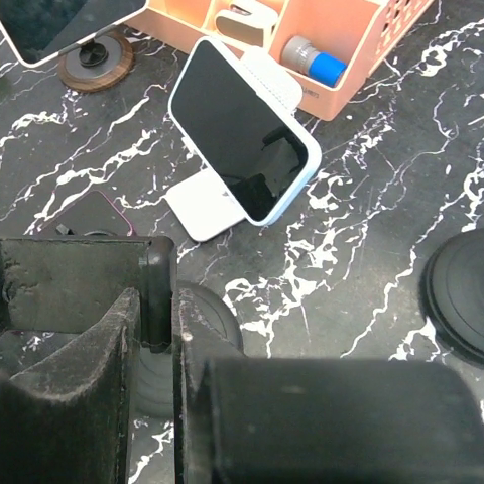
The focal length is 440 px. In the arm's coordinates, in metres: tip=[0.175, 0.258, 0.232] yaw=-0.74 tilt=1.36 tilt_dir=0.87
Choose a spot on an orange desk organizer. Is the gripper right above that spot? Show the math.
Orange desk organizer: at (355, 29)
Where the gripper would land: (156, 298)
Gap right in the image ≈ 0.148 m
Gap up in the image ≈ 0.303 m
Image right, in the arm's axes = (cos(yaw), sin(yaw)) = (cos(-0.74), sin(-0.74)) = (0.738, -0.674)
Image up, in the arm's axes = (-sin(yaw), cos(yaw)) = (0.674, 0.738)
Move = gap right * image right + gap up * image up = 0.148 * (0.738, -0.674) + 0.303 * (0.674, 0.738) = (0.313, 0.124) m
Target = tip + move = (0.175, 0.258) + (0.313, 0.124) = (0.488, 0.382) m
Length of the move = sqrt(0.313^2 + 0.124^2) = 0.337 m
Lined up (within 0.02 m)? 0.337 >= 0.02, so no
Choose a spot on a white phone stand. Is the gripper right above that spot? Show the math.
White phone stand: at (206, 211)
Where the gripper would land: (156, 298)
Gap right in the image ≈ -0.003 m
Gap up in the image ≈ 0.162 m
Image right, in the arm's axes = (cos(yaw), sin(yaw)) = (cos(-0.74), sin(-0.74)) = (0.738, -0.674)
Image up, in the arm's axes = (-sin(yaw), cos(yaw)) = (0.674, 0.738)
Move = gap right * image right + gap up * image up = -0.003 * (0.738, -0.674) + 0.162 * (0.674, 0.738) = (0.107, 0.122) m
Target = tip + move = (0.175, 0.258) + (0.107, 0.122) = (0.282, 0.380) m
Length of the move = sqrt(0.107^2 + 0.122^2) = 0.162 m
Lined up (within 0.02 m)? 0.162 >= 0.02, so no
